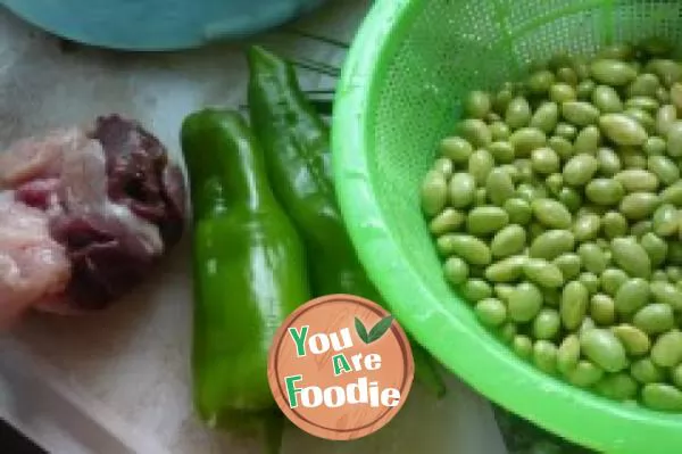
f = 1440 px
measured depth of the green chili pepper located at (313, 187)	0.489 m
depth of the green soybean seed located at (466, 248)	0.442 m
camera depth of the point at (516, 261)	0.440 m
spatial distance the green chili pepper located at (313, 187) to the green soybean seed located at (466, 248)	0.070 m
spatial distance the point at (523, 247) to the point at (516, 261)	0.009 m
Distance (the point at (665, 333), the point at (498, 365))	0.055 m
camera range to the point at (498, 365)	0.404 m
